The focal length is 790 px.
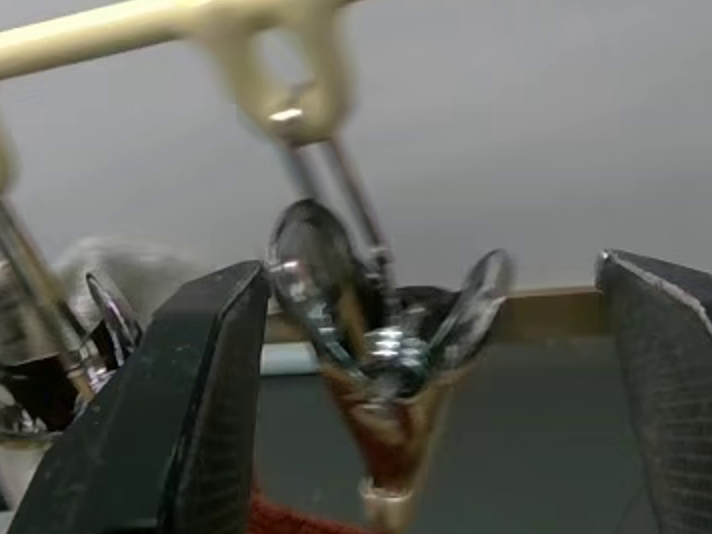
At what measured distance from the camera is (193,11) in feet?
0.42

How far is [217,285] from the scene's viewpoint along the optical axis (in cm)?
9.4

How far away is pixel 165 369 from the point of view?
2.98 inches

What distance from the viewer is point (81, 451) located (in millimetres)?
69

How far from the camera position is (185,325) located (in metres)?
0.08

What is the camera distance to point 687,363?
8.2 cm

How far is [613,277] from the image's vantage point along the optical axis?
0.350 feet

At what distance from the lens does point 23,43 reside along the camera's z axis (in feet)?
0.47
